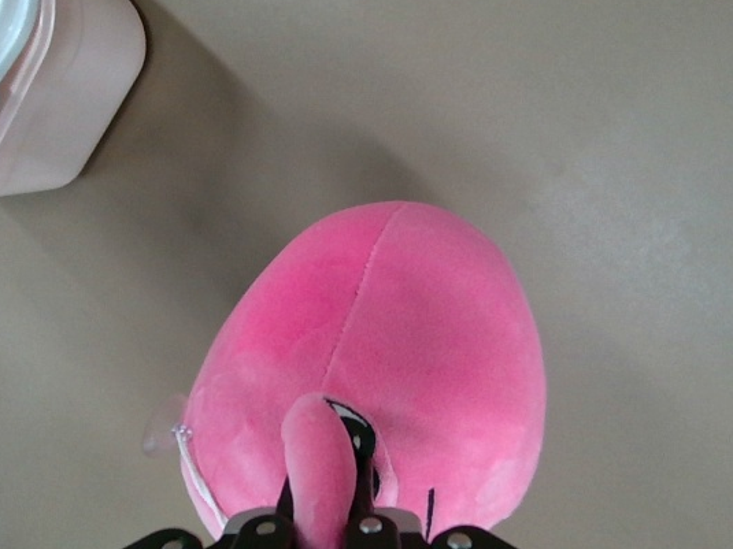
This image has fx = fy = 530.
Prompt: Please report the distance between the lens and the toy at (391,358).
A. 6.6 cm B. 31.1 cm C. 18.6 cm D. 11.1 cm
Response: C

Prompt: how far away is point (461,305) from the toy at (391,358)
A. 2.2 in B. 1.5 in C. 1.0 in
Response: B

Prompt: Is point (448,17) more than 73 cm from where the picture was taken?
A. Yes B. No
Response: B

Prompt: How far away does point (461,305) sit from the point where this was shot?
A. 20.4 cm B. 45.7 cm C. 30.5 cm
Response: A

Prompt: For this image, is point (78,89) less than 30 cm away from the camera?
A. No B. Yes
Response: A

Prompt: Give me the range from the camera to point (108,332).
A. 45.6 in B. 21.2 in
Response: B

